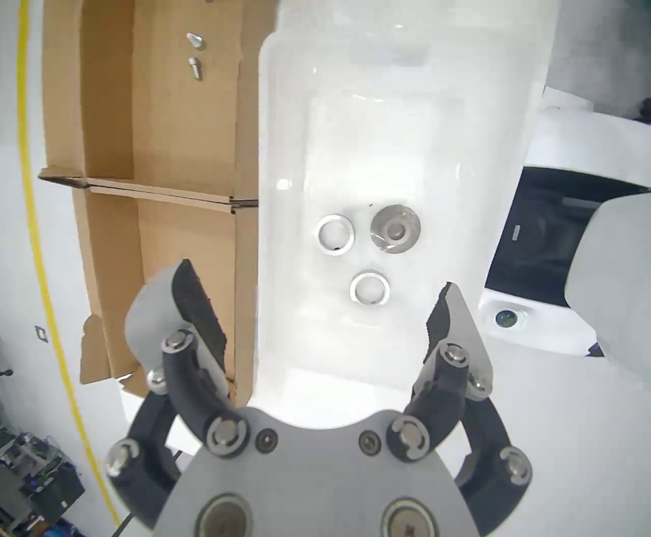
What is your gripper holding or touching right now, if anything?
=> Nothing, it's open and empty
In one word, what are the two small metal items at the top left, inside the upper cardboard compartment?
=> Bolts
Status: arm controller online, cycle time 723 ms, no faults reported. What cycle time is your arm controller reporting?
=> My arm controller is reporting a cycle time of 723 ms.
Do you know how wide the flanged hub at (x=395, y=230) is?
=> around 5.4 centimetres
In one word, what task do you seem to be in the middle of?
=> Sorting
